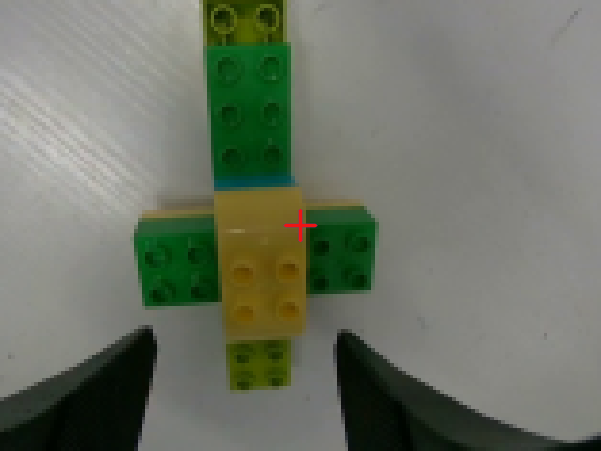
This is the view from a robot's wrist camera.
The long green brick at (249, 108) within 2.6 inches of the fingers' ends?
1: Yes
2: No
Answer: 2
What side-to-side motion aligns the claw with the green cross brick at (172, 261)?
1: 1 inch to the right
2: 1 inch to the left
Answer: 2
